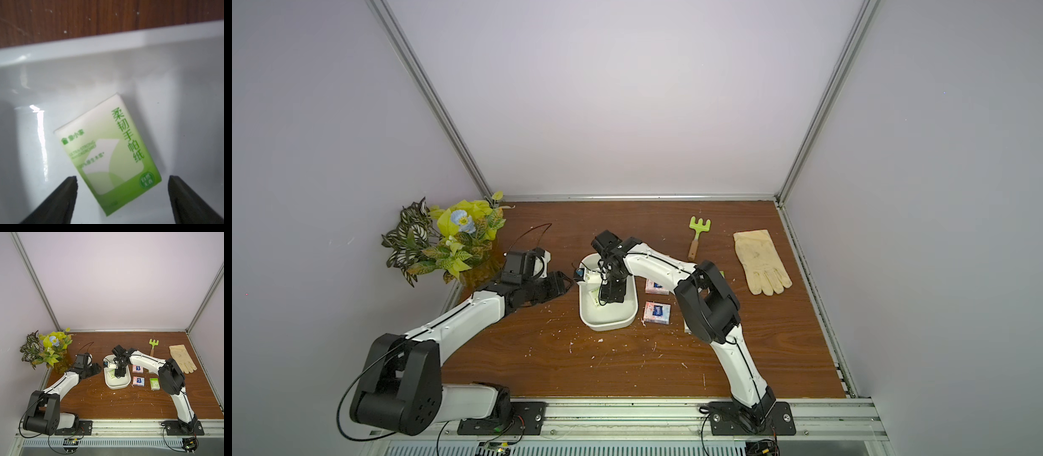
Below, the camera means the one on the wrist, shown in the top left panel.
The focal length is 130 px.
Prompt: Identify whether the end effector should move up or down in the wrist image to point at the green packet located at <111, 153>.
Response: up

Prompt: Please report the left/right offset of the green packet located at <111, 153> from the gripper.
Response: left 0.3 inches

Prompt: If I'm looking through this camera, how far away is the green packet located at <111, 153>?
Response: ~3.4 inches

